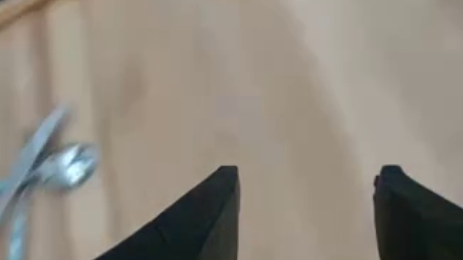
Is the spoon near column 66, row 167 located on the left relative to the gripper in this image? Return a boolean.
true
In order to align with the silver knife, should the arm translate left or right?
left
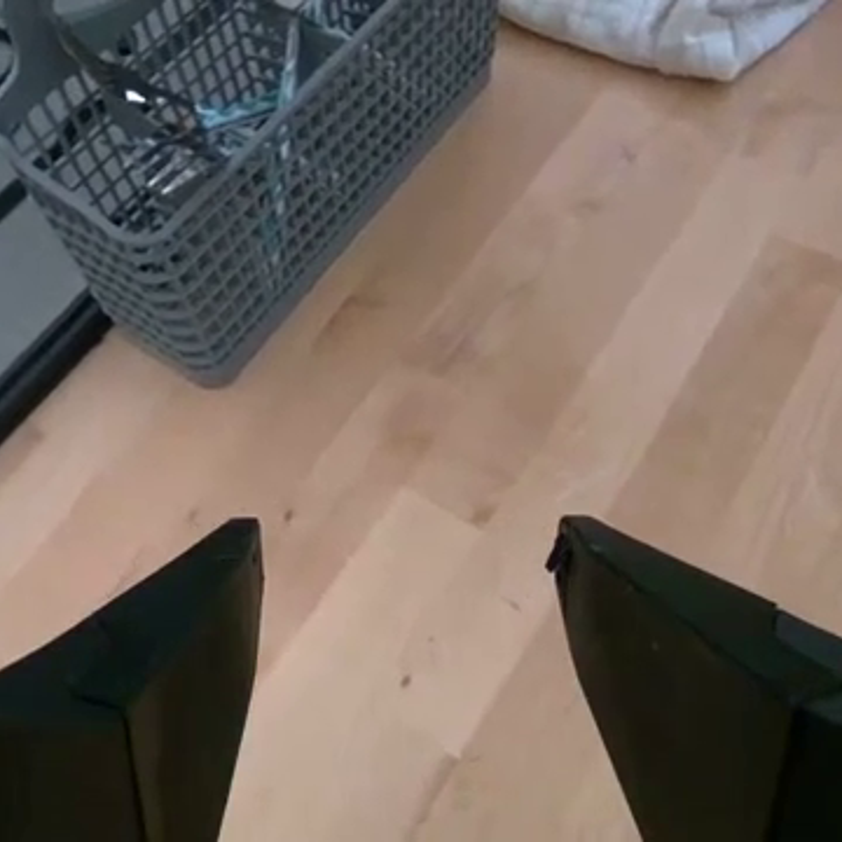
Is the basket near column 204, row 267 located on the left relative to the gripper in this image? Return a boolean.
true
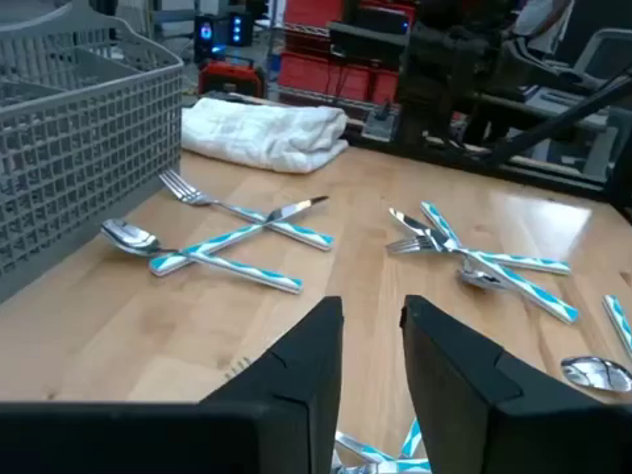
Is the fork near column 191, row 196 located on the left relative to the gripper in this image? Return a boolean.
true
